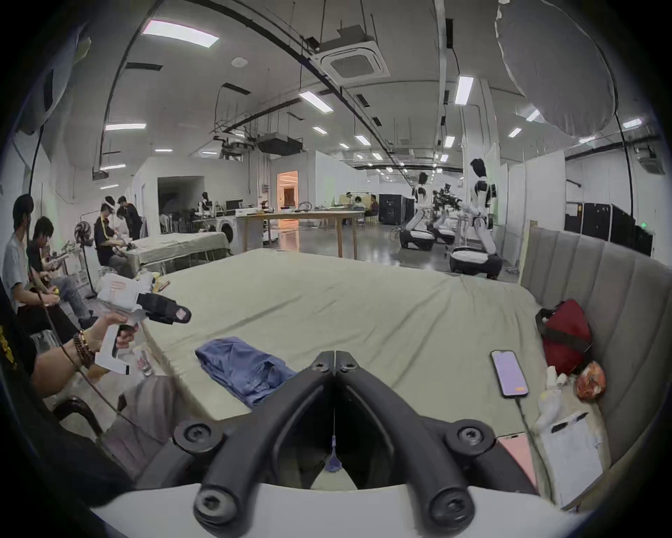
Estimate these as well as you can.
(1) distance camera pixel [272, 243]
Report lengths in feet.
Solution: 14.7 feet.
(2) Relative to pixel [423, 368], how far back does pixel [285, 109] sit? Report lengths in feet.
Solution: 19.8 feet.
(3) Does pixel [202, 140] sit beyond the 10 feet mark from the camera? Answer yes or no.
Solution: Yes.
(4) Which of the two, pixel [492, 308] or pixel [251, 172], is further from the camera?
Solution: Pixel [251, 172].
